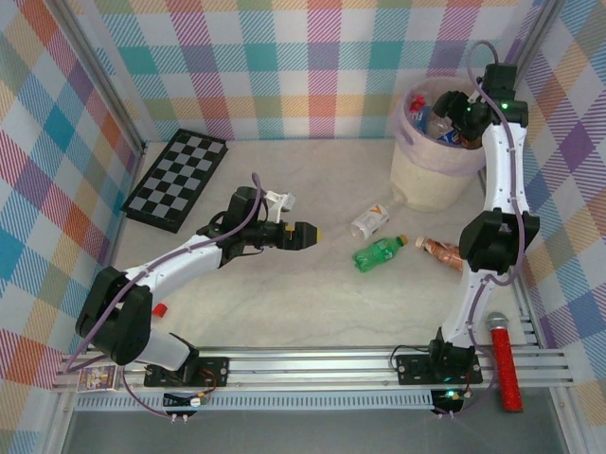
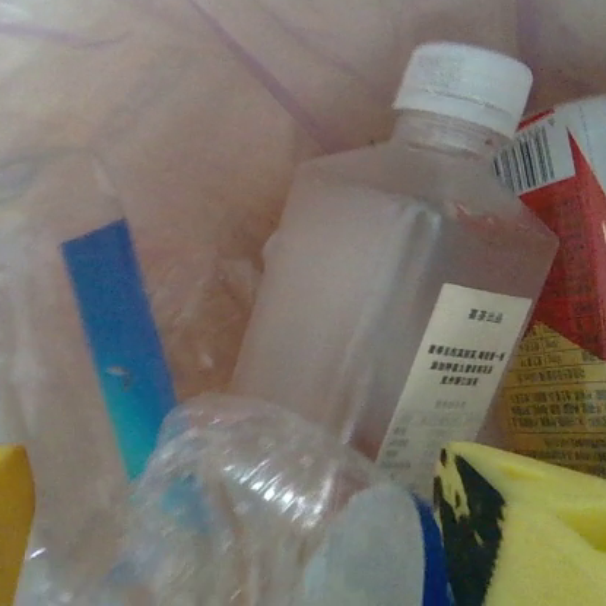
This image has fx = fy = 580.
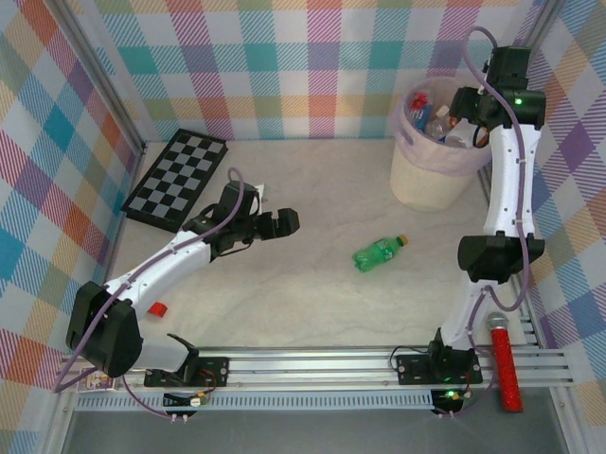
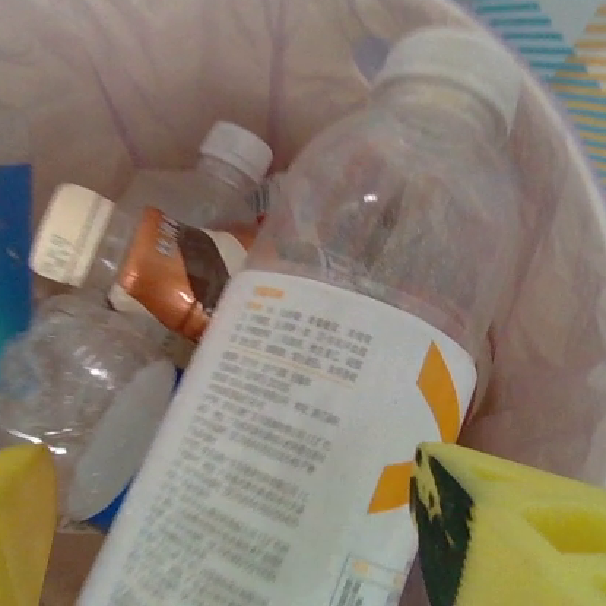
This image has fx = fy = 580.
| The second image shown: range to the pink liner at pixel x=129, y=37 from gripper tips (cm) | 12 |
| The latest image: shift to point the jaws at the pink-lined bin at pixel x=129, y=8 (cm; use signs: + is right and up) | [-4, 6] |
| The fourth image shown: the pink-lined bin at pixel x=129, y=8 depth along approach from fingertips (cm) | 18 |
